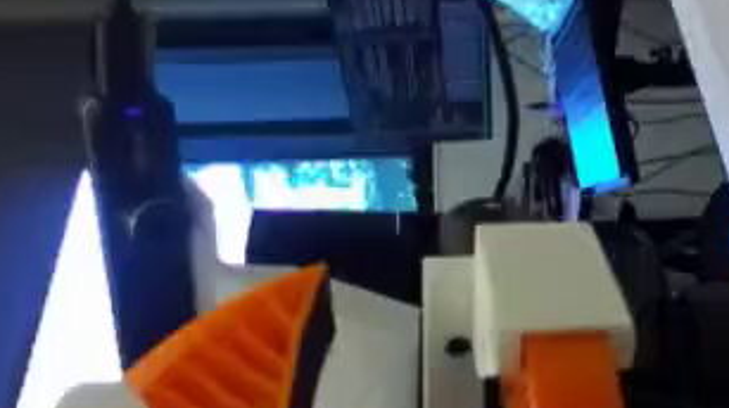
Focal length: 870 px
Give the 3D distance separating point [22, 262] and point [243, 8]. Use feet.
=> 4.6
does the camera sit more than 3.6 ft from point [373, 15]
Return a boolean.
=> true
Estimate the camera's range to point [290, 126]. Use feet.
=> 12.6
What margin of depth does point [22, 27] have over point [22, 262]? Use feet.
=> 2.9
